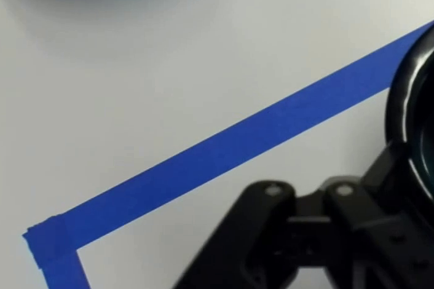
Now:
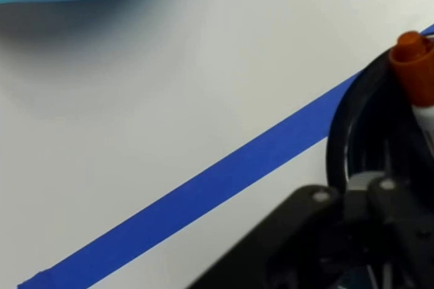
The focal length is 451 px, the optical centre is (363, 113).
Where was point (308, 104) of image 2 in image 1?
[344, 66]
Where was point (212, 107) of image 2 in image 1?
[243, 61]
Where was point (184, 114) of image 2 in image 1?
[214, 67]
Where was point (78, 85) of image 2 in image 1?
[102, 28]
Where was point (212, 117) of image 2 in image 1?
[243, 72]
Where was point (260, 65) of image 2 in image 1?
[297, 23]
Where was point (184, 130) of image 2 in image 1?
[212, 83]
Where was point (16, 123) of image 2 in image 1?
[34, 62]
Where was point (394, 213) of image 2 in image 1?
on the gripper
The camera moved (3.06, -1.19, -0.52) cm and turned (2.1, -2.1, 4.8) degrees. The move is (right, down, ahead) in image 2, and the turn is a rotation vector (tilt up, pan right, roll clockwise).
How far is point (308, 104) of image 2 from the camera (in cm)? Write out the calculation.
Match in image 1: (344, 66)
Lens distortion: small
Without the rotation = (344, 66) rotated by (-2.1, 2.1, -4.8) degrees = (357, 84)
Parallax in x = 357 - 308 = 49 px
Pixels from centre = 357 - 363 = -6 px
Depth = (focal length · move right - pixels from centre · move ahead) / parallax = (451 · 3.06 - (-6) · (-0.52)) / 49 = (1380.06 - 3.12) / 49 = 1376.94 / 49 = 28.1 cm
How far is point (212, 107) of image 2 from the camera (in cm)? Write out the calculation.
Match in image 1: (243, 61)
Lens distortion: small
Without the rotation = (243, 61) rotated by (-2.1, 2.1, -4.8) degrees = (258, 87)
Parallax in x = 258 - 212 = 46 px
Pixels from centre = 258 - 363 = -105 px
Depth = (focal length · move right - pixels from centre · move ahead) / parallax = (451 · 3.06 - (-105) · (-0.52)) / 46 = (1380.06 - 54.6) / 46 = 1325.46 / 46 = 28.8 cm
